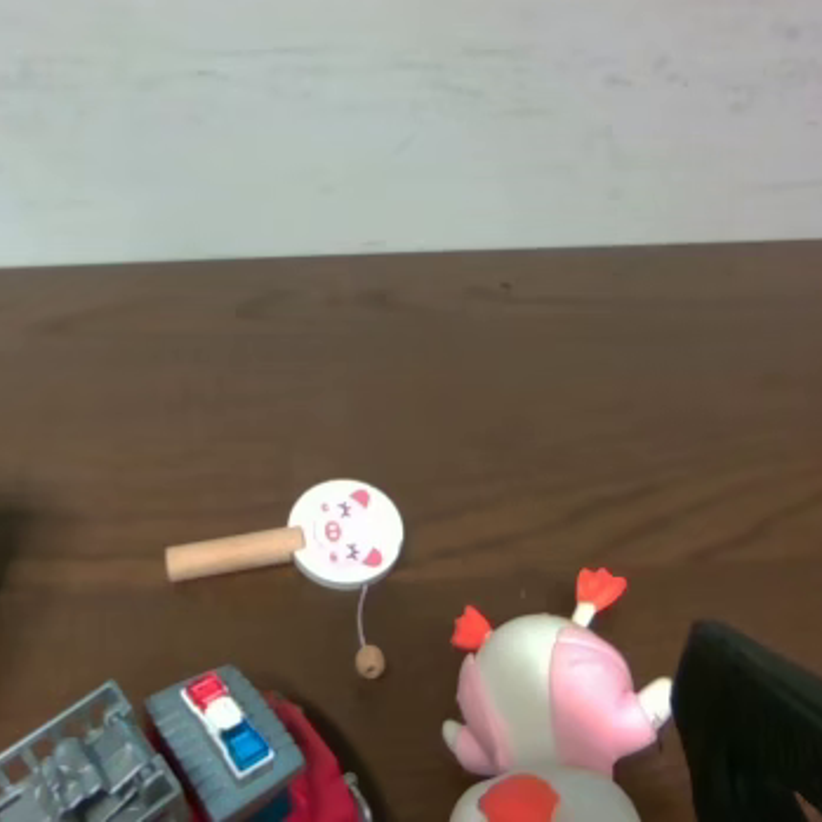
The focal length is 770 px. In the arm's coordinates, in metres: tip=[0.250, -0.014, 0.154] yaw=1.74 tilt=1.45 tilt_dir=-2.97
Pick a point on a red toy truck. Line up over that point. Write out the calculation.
Red toy truck: at (194, 752)
Where the gripper would land: below the image
Offset right in the image ≈ -0.033 m
Offset up in the image ≈ 0.052 m
Image right, in the arm's axes = (cos(yaw), sin(yaw)) = (cos(1.74), sin(1.74)) = (-0.168, 0.986)
Image up, in the arm's axes = (-sin(yaw), cos(yaw)) = (-0.986, -0.168)
Move = offset right × image right + offset up × image up = -0.033 × (-0.168, 0.986) + 0.052 × (-0.986, -0.168) = (-0.046, -0.041) m
New position = tip + move = (0.250, -0.014) + (-0.046, -0.041) = (0.204, -0.055) m
Distance to move = √((-0.046)² + (-0.041)²) = 0.062 m
Lined up before the move (within 0.02 m)? 0.062 ≥ 0.02, so no
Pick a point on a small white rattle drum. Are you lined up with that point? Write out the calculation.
Small white rattle drum: at (316, 540)
Where the gripper would land: below the image
Offset right in the image ≈ -0.004 m
Offset up in the image ≈ 0.183 m
Image right, in the arm's axes = (cos(yaw), sin(yaw)) = (cos(1.74), sin(1.74)) = (-0.168, 0.986)
Image up, in the arm's axes = (-sin(yaw), cos(yaw)) = (-0.986, -0.168)
Move = offset right × image right + offset up × image up = -0.004 × (-0.168, 0.986) + 0.183 × (-0.986, -0.168) = (-0.180, -0.035) m
New position = tip + move = (0.250, -0.014) + (-0.180, -0.035) = (0.070, -0.049) m
Distance to move = √((-0.180)² + (-0.035)²) = 0.183 m
Lined up (within 0.02 m)? 0.183 ≥ 0.02, so no
